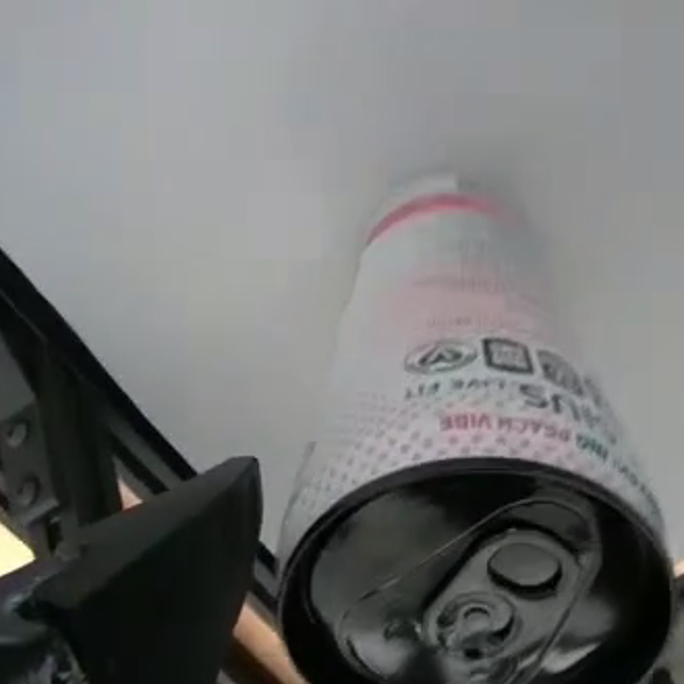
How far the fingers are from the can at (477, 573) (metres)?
0.022 metres

